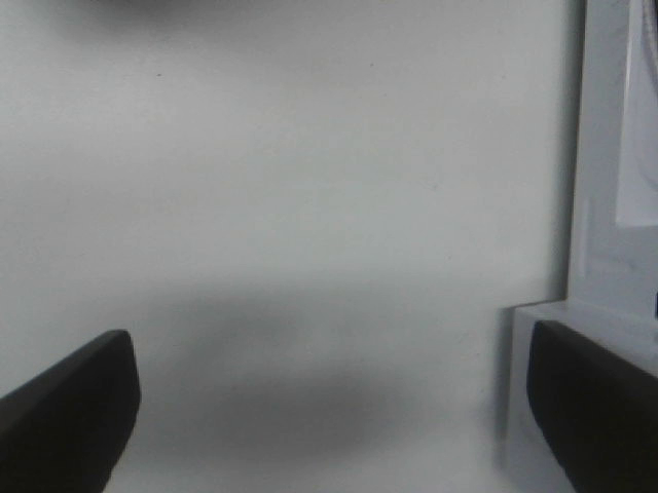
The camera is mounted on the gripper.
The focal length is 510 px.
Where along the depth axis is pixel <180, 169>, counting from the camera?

Around 0.230 meters.

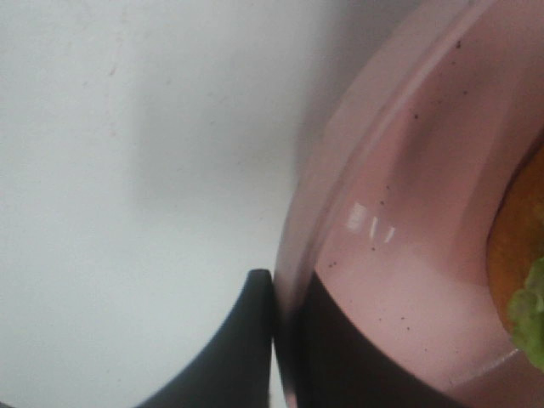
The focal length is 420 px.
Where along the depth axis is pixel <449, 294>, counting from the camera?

Around 0.152 meters.

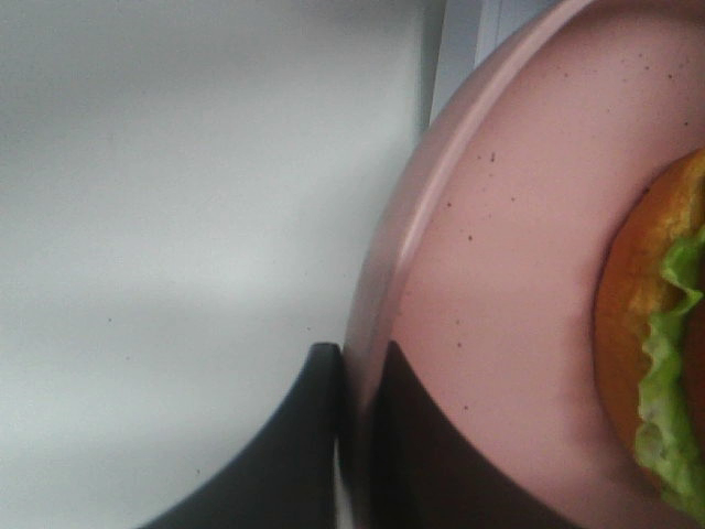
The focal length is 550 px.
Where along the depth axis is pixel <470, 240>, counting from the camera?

Around 0.128 meters.

